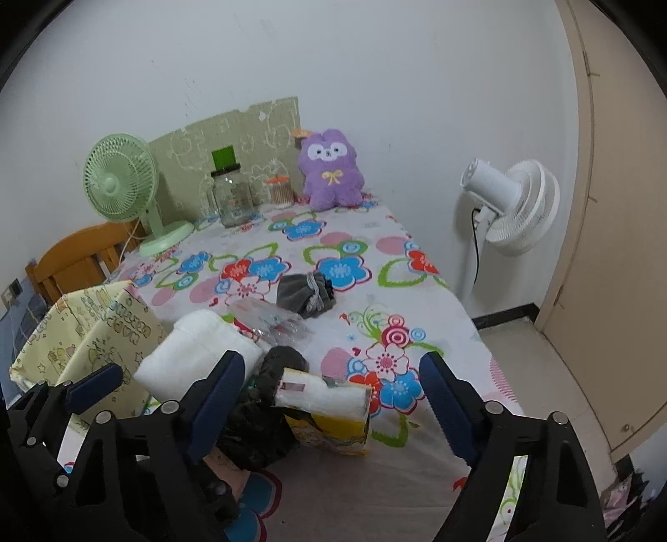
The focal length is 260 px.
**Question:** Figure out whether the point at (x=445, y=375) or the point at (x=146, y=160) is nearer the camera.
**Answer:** point at (x=445, y=375)

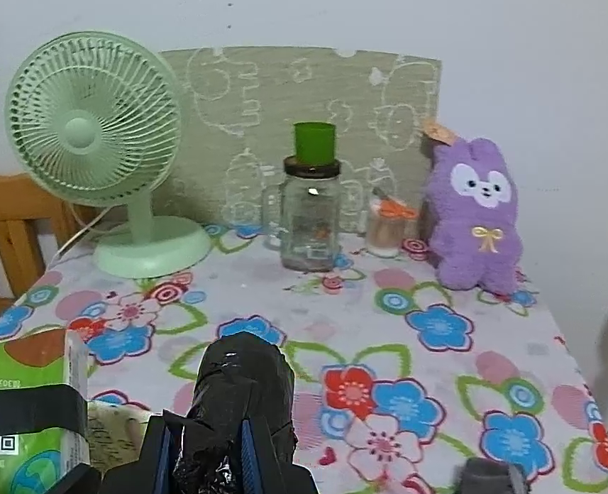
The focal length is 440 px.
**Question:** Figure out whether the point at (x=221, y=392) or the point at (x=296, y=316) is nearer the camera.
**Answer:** point at (x=221, y=392)

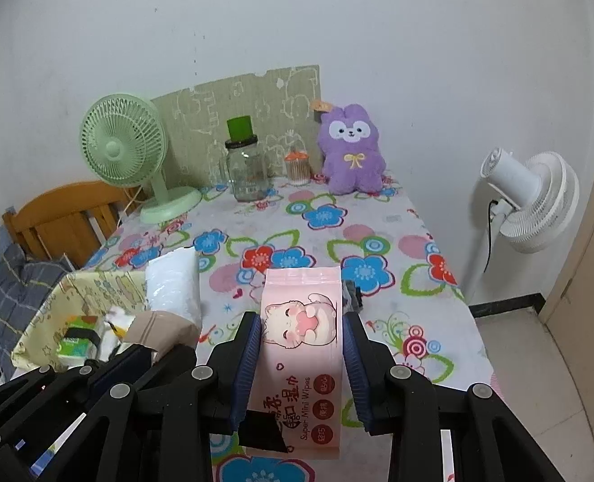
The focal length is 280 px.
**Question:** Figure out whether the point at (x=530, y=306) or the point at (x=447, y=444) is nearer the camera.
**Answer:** point at (x=447, y=444)

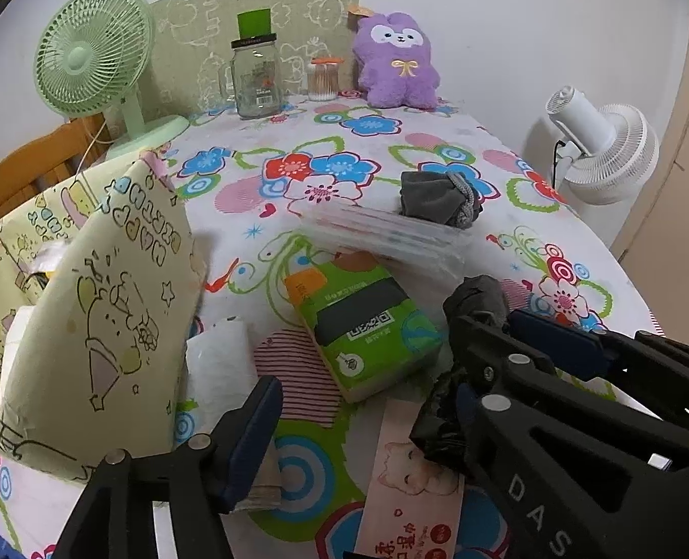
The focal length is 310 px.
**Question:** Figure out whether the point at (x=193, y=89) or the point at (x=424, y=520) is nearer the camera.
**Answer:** point at (x=424, y=520)

